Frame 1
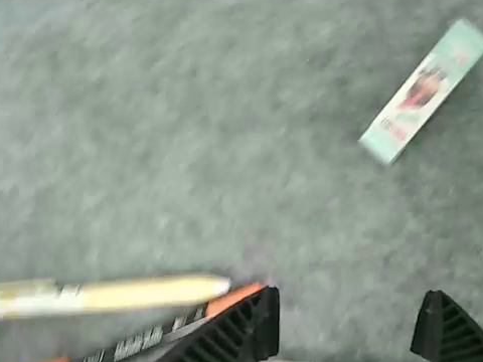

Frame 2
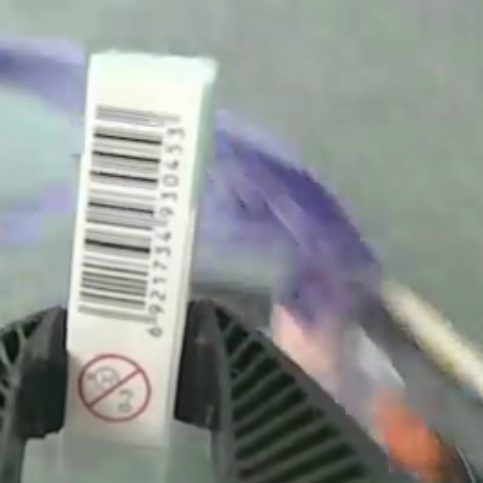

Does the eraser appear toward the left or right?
left
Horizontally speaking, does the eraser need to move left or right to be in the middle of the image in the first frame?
left
